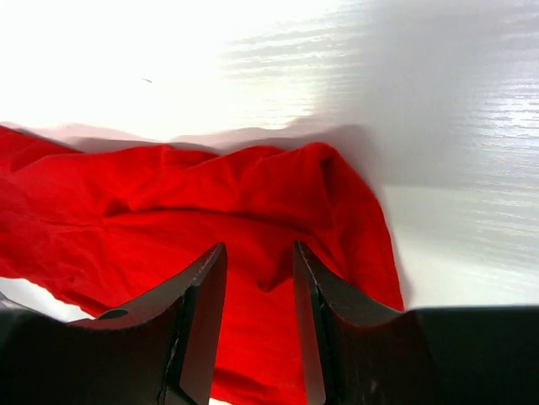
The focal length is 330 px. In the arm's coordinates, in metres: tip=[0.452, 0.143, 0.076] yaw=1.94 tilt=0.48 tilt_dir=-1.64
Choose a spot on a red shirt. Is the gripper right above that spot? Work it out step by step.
Red shirt: pixel (168, 202)
Spot straight below the gripper: (283, 213)
Error right in the image ≈ -0.077 m
Error up in the image ≈ -0.019 m (measured parallel to the ground, though from here the point appears above the landing spot)
Image right, in the arm's axes = (cos(yaw), sin(yaw)) = (cos(1.94), sin(1.94)) = (-0.361, 0.933)
Image up, in the arm's axes = (-sin(yaw), cos(yaw)) = (-0.933, -0.361)
Move = error right · image right + error up · image up = -0.077 · (-0.361, 0.933) + (-0.019) · (-0.933, -0.361) = (0.046, -0.065) m
Target = tip + move = (0.452, 0.143) + (0.046, -0.065) = (0.498, 0.078) m
Length of the move = √(0.046² + (-0.065)²) = 0.080 m
Lined up (within 0.02 m)? 0.080 ≥ 0.02, so no
